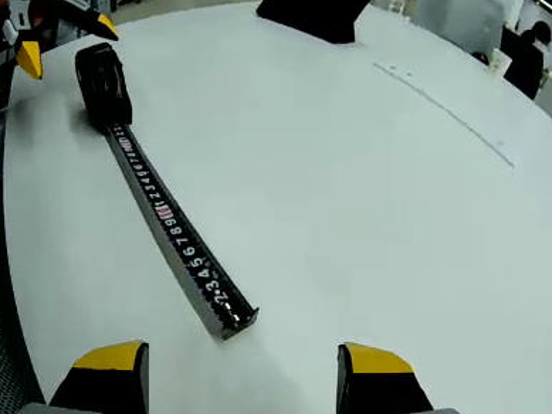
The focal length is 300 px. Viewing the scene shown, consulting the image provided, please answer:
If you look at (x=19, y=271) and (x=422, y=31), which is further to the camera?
(x=422, y=31)

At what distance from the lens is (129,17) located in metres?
2.463

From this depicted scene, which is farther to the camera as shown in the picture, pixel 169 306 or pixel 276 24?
pixel 276 24

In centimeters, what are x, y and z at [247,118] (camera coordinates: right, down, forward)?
(-2.8, -9.0, 29.7)

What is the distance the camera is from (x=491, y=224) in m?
0.250

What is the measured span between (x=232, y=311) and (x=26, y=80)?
54.0 centimetres

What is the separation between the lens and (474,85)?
45.8 centimetres

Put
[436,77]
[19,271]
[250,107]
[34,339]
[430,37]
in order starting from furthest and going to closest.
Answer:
[430,37]
[436,77]
[250,107]
[19,271]
[34,339]

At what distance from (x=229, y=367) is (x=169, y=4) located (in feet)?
12.295

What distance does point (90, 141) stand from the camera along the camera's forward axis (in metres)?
0.257

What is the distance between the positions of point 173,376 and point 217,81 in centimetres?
31.6

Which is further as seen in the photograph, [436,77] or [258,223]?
[436,77]

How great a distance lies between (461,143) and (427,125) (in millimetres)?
52

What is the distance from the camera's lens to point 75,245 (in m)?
0.189

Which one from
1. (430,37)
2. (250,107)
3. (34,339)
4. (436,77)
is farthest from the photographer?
(430,37)

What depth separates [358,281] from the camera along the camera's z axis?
203 mm

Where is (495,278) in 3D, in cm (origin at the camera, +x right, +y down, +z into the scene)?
(20.0, 6.5, 21.3)

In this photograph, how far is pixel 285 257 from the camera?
0.208 m

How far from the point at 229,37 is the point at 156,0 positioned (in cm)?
361.9

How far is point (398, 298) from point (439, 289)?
40 millimetres

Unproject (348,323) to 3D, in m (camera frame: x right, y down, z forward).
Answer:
(0.048, 0.076, 0.183)

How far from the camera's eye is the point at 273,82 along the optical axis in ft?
1.134

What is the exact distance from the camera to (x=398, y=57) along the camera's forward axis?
0.462 meters
